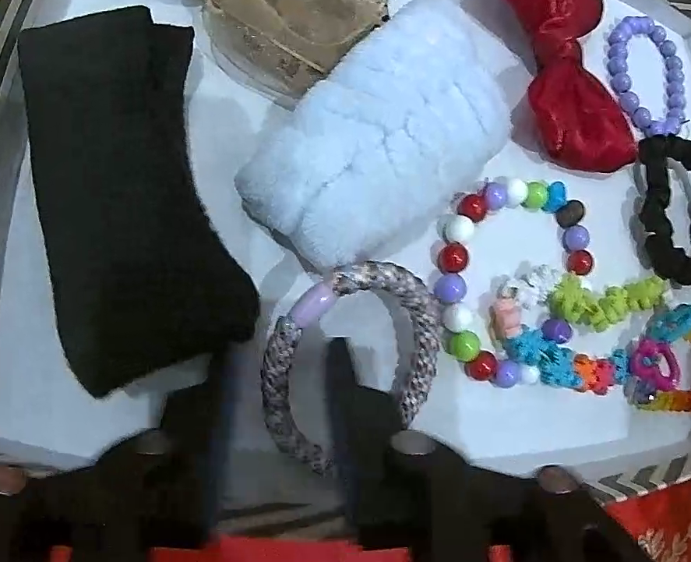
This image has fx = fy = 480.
How far apart are pixel (329, 257) and pixel (433, 334) in real space, point to point? Measure in cm. -> 4.1 centimetres.
please estimate depth for pixel (445, 273)
Measure in cm. -> 14.9 centimetres.
Which is farther away in this picture, pixel (329, 257) or pixel (594, 385)? -> Pixel (594, 385).
How far is pixel (185, 470) from me, looking through this camera? Measure in cm. -> 7.7 centimetres.
Camera distance of pixel (72, 72)? Measure in cm. -> 10.2 centimetres.
Next, the distance between pixel (445, 273) and pixel (115, 53). Measure in cm. -> 11.6 centimetres.
